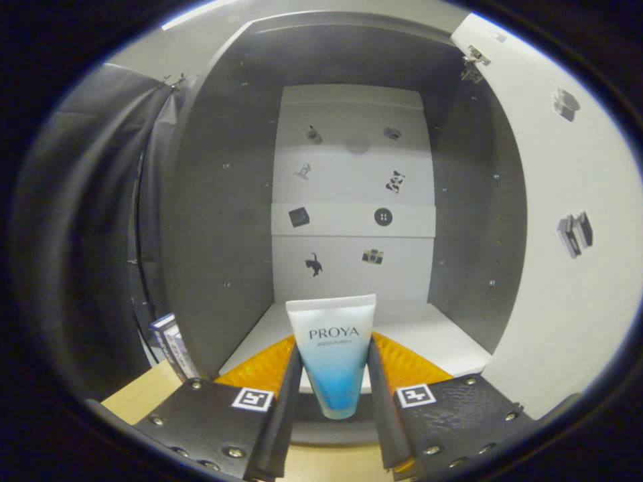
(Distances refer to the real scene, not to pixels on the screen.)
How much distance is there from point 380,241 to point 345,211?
0.10 metres

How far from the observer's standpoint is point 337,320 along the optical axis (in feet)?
0.36

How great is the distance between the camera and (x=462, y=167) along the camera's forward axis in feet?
1.04

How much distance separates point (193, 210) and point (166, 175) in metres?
0.05

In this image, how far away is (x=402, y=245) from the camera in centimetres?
45.4

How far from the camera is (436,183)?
433 millimetres

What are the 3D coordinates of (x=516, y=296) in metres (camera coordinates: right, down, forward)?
(0.236, 0.075, 0.180)

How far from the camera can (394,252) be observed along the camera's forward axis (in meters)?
0.46

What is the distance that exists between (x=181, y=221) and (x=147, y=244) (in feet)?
2.32

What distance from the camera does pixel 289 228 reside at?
1.539 ft

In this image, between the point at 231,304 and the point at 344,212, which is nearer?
the point at 231,304

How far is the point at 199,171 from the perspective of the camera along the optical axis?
196 mm

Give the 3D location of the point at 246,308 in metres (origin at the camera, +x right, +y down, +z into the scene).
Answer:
(-0.121, 0.122, 0.323)

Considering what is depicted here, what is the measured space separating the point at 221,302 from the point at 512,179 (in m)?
0.42

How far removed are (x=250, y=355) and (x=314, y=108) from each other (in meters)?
0.60

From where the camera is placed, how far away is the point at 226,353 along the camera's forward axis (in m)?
0.23

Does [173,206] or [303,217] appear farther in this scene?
[303,217]

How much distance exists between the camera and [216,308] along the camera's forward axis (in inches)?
9.16

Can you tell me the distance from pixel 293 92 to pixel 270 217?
0.40 metres

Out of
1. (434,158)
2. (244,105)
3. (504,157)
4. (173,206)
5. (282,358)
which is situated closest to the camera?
(282,358)

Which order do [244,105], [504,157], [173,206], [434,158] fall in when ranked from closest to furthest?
1. [173,206]
2. [504,157]
3. [244,105]
4. [434,158]

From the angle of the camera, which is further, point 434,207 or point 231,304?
point 434,207

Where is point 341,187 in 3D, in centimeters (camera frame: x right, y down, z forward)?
(4.2, -13.3, 46.2)
